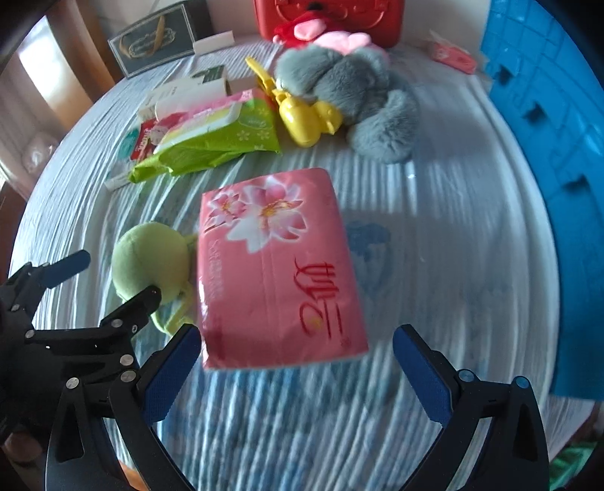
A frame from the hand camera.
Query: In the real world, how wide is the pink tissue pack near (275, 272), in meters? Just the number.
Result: 0.083
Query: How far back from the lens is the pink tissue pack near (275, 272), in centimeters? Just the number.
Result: 11.5
